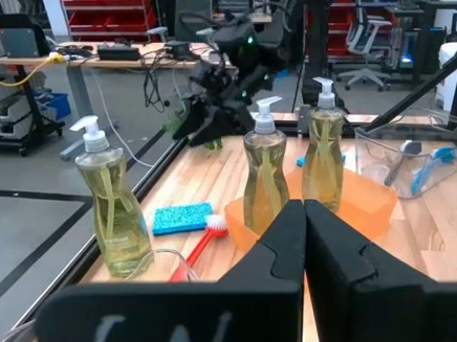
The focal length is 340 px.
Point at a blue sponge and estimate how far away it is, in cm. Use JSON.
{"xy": [183, 218], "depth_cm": 61.9}
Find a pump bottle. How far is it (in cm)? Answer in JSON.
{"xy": [121, 230], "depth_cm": 48.4}
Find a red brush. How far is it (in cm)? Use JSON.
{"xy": [216, 225], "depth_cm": 57.6}
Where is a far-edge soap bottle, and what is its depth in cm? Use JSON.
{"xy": [265, 194], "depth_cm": 49.5}
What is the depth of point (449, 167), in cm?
78.0
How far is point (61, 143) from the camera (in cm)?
287.5
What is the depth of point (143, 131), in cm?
306.9
